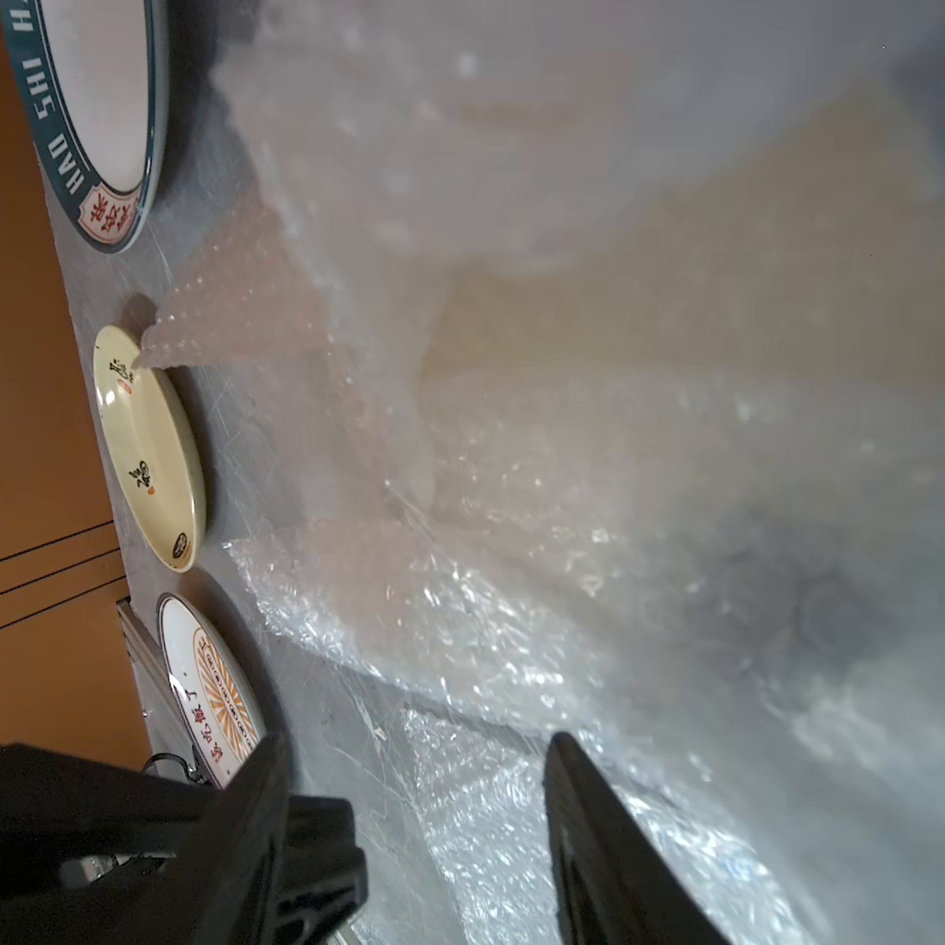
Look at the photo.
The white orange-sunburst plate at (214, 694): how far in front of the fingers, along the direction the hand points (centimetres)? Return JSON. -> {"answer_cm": 23.9}
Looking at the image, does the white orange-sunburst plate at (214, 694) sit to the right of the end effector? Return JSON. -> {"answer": false}
